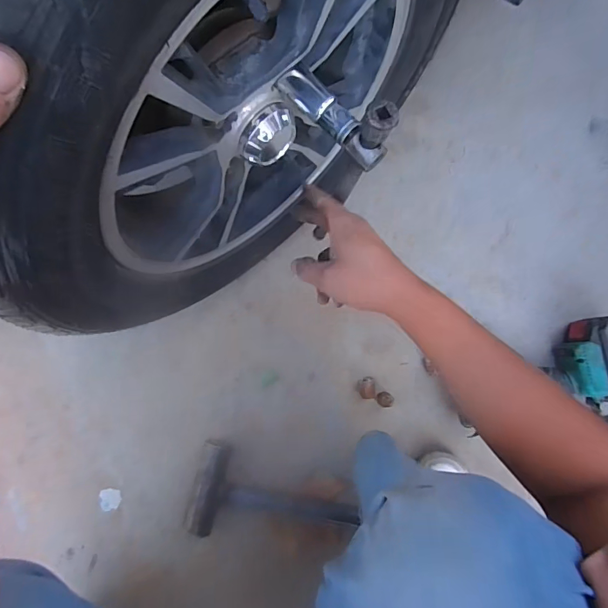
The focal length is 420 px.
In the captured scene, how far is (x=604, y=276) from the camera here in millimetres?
631

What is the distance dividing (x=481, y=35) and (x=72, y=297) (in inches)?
27.03

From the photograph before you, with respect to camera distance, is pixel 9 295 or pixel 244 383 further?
pixel 244 383

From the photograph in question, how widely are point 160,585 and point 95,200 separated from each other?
1.865ft

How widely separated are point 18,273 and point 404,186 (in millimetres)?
547

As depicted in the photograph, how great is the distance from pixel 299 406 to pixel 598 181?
0.559 metres

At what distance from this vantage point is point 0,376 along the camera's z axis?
60.5 centimetres

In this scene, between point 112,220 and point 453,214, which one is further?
point 453,214

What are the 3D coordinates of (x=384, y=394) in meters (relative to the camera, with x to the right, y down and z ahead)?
(0.113, 0.127, 0.593)

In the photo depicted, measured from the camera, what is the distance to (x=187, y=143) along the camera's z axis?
1.008ft

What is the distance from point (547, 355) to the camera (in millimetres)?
614

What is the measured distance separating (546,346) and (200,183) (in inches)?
20.89

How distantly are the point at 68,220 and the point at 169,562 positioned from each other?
0.545 metres

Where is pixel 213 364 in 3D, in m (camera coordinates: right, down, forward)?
(-0.134, 0.089, 0.627)

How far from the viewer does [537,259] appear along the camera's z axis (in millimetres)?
636

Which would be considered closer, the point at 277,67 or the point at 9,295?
the point at 9,295

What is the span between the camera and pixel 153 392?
0.617m

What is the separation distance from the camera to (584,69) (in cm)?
66.4

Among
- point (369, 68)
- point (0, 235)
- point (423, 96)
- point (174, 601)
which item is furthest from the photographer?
point (423, 96)

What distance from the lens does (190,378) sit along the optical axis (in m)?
0.625

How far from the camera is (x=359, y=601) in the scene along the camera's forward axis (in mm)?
235

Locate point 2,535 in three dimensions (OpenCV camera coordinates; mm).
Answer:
(-421, 325, 594)

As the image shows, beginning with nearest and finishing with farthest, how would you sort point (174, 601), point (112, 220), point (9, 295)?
point (9, 295) → point (112, 220) → point (174, 601)
